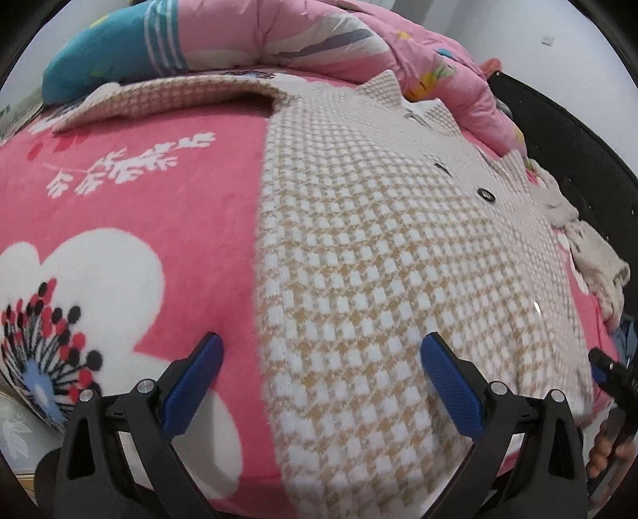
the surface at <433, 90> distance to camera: 510 mm.
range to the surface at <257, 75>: 397 mm.
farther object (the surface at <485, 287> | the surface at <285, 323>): The surface at <485, 287>.
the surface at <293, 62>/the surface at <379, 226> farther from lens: The surface at <293, 62>.
